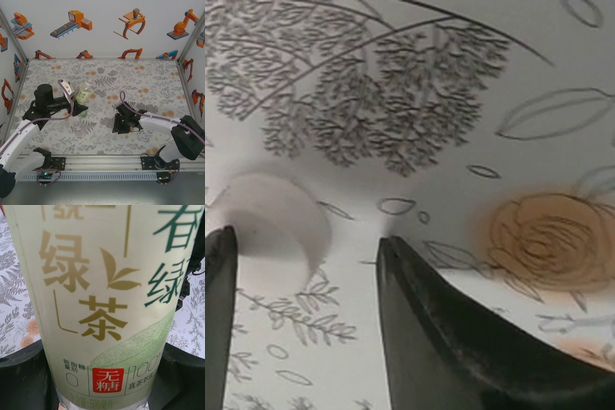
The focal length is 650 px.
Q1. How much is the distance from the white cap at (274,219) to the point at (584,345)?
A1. about 3.0 in

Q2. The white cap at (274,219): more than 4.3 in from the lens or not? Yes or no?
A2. yes

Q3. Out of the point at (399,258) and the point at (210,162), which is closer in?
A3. the point at (399,258)

